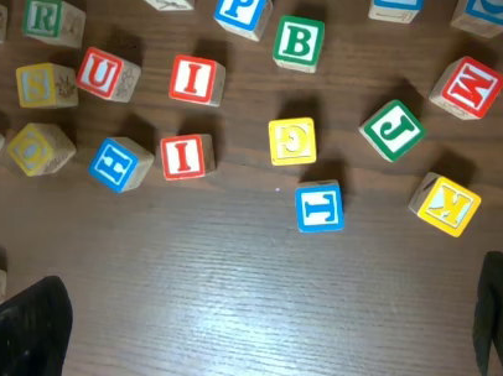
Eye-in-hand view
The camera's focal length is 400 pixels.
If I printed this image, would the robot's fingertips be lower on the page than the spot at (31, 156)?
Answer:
Yes.
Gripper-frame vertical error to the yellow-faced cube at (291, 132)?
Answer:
0.030 m down.
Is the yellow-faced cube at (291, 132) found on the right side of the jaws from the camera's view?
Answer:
Yes.
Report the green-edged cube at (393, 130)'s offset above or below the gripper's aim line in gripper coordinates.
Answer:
0.024 m down.
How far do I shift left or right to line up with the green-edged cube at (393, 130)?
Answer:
0.084 m to the right.
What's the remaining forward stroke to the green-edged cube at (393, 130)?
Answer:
0.171 m.
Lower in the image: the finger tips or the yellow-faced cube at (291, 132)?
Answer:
The finger tips.
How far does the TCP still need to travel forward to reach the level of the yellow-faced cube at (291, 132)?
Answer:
0.179 m.
